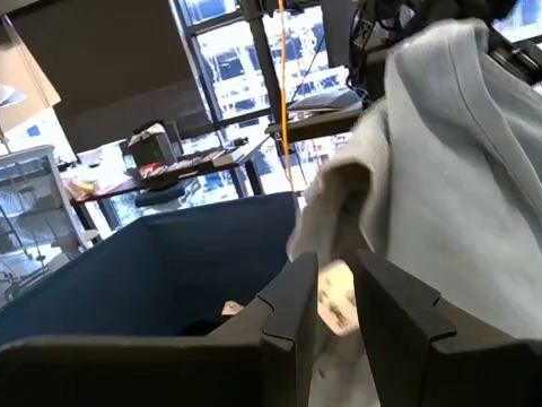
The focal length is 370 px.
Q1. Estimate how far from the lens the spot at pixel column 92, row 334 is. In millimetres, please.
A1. around 470 millimetres

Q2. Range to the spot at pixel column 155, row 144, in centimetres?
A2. around 276.0 centimetres

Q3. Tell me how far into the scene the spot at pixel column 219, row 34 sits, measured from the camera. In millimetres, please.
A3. around 3152 millimetres

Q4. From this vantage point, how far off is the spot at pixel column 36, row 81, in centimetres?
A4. around 330.0 centimetres

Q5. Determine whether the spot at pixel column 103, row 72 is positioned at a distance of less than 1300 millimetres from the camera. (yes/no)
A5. no

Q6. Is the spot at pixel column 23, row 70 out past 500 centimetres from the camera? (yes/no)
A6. no

